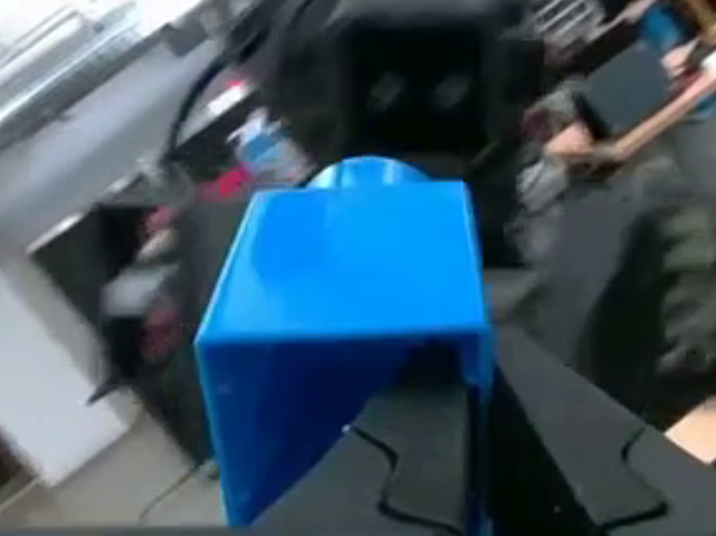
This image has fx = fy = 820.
Query: Which is nearer to the camera, would you say: the surface at (413,231) or the surface at (557,395)?
Result: surface at (557,395)
Query: Could you estimate how far the blue brick seen at (378,274) is from the camera (centimeters)? Round it. Digits only.
Result: 10
Query: Quick one: the surface at (697,297) or the surface at (44,420), which is farther out from the camera?
Result: surface at (44,420)
